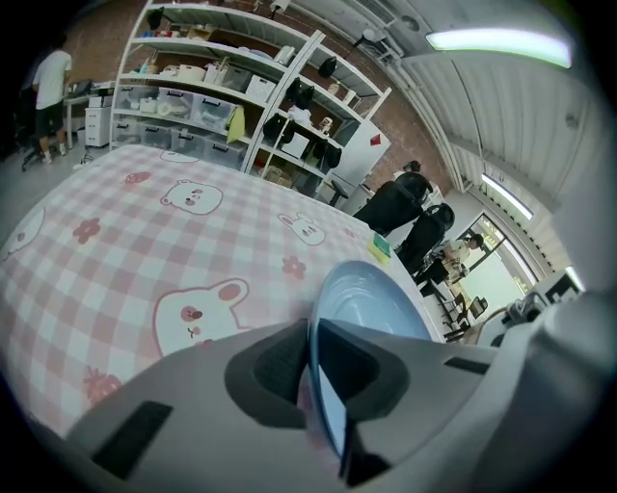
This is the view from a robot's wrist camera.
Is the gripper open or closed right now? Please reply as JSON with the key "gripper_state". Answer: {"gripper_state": "closed"}
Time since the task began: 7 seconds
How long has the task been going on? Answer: The task has been going on for 7 seconds.
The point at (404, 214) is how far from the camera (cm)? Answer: 89.5
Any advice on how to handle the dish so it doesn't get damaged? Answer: Grip the rim gently; don't drop it.
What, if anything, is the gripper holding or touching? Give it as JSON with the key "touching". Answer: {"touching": "light blue plate"}
